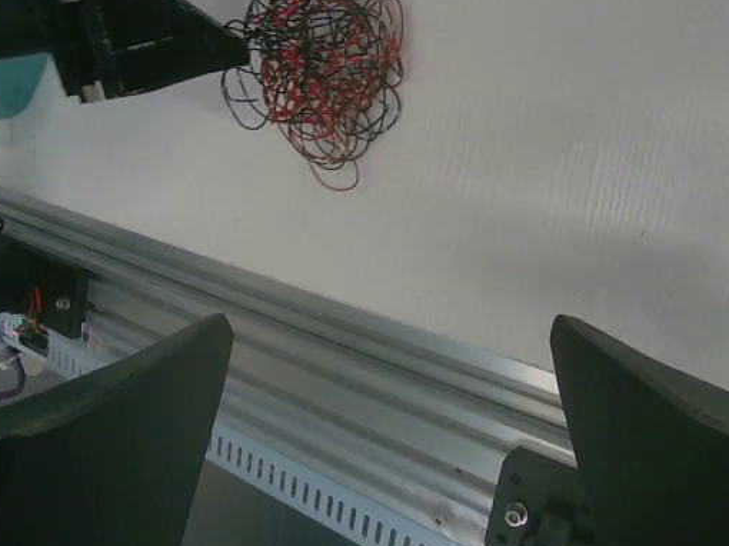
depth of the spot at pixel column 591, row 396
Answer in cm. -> 11.9
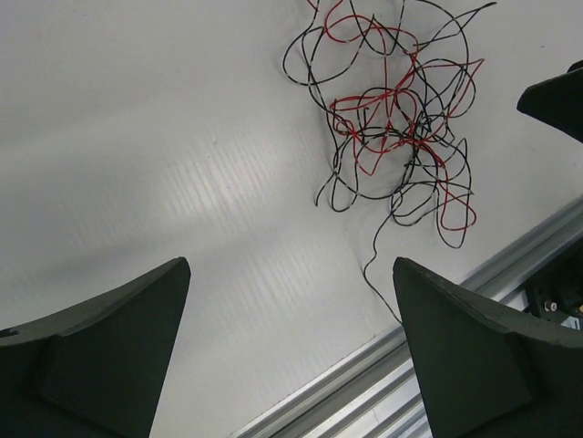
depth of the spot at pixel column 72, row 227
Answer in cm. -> 22.6
